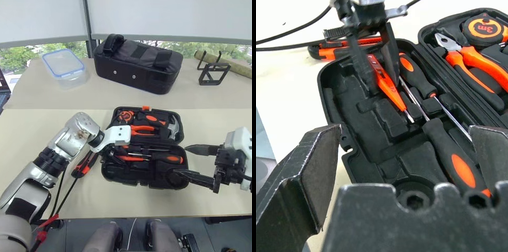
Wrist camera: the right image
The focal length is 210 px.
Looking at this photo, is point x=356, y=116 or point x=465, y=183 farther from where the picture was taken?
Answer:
point x=356, y=116
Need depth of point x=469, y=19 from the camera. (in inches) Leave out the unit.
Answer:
11.3
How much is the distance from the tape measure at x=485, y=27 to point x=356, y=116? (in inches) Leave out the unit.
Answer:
8.4
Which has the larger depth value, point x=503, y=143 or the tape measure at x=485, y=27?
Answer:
tape measure at x=485, y=27
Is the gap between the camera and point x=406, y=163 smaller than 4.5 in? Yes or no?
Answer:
no
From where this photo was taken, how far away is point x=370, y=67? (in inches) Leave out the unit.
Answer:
9.3
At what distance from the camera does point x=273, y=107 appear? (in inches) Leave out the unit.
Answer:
11.0
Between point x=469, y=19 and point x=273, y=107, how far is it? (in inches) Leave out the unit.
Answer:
11.6
